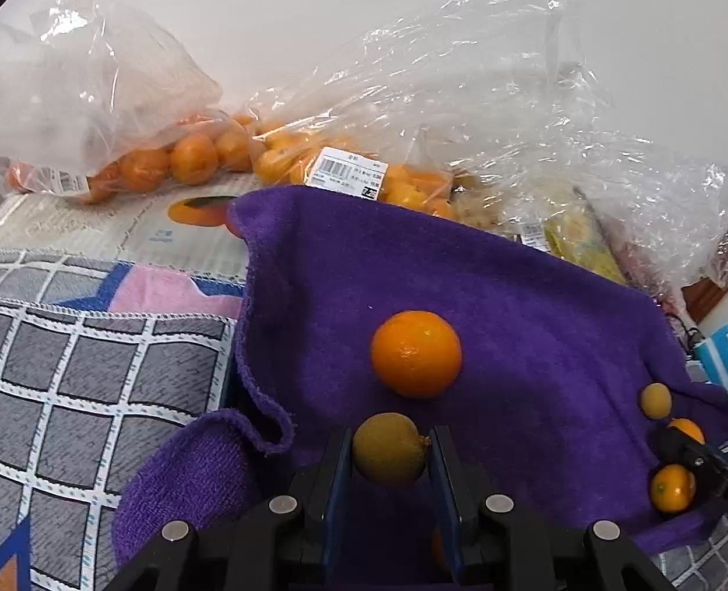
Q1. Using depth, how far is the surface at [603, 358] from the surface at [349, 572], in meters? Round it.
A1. 0.24 m

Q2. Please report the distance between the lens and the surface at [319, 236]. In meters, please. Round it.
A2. 0.20 m

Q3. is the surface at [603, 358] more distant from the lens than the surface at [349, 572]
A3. yes

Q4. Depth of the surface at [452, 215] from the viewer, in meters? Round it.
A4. 0.27 m

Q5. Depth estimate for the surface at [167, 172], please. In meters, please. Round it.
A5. 0.24 m

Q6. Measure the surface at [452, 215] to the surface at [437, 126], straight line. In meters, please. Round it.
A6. 0.08 m

